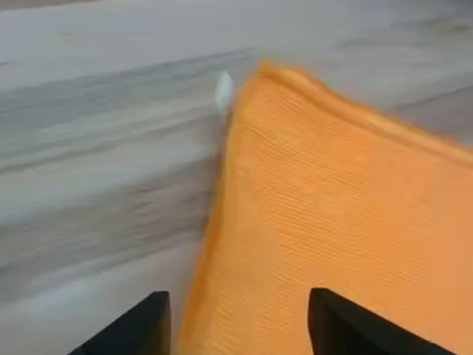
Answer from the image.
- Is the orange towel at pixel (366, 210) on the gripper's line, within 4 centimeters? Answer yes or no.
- No
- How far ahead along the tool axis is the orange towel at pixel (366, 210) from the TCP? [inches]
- About 4.0 inches.
